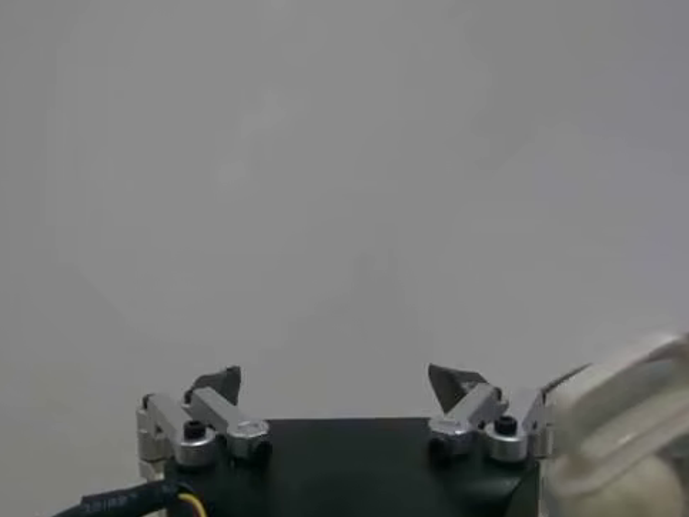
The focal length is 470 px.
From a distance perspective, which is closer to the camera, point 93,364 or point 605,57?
point 93,364

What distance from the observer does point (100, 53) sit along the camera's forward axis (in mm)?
579

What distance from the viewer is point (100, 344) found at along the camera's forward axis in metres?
0.574

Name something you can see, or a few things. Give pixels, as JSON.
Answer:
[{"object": "lid handle", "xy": [628, 403]}]

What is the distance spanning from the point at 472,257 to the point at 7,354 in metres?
0.607

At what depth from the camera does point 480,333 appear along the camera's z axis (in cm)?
60.1

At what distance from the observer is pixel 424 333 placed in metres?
0.598

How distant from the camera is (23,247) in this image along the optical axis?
1.874 ft

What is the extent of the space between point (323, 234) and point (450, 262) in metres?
0.164

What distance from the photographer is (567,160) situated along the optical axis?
616 millimetres

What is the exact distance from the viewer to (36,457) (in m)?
0.564

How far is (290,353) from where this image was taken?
588mm

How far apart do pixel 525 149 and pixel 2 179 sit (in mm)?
672

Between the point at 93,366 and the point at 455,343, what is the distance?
461 millimetres

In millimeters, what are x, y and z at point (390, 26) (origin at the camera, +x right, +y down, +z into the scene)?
(57, -296, 606)

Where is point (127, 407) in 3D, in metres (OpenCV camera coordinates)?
(-0.276, 0.190, 0.574)
